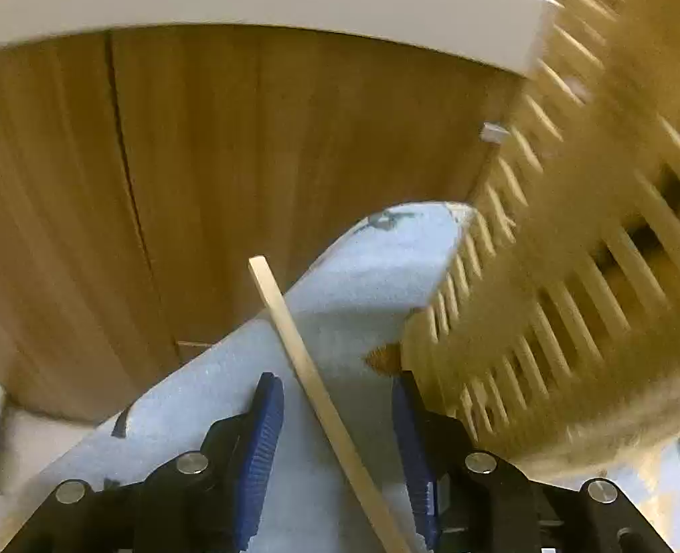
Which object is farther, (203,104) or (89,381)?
(89,381)

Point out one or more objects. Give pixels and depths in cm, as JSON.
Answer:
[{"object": "wooden chopstick", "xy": [333, 432], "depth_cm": 11.9}]

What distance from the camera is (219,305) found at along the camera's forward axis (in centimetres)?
37.6

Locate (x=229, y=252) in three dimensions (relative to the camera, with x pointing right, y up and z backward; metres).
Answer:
(-0.087, 0.020, -0.319)

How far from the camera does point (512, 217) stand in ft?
0.249

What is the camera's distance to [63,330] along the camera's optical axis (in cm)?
39.0

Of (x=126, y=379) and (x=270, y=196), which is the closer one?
(x=270, y=196)

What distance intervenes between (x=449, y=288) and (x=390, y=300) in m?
0.049

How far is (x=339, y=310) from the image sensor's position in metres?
0.149

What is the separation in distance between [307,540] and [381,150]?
21.9cm

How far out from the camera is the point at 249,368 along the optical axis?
0.130 meters

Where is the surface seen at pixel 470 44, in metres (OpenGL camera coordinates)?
(0.066, 0.119, -0.179)

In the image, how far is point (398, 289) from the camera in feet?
0.524

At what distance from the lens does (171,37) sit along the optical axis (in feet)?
0.580

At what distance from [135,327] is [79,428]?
1.556 feet

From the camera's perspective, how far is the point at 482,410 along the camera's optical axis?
91 mm

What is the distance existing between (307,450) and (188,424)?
0.037 meters

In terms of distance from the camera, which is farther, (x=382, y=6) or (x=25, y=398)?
(x=25, y=398)
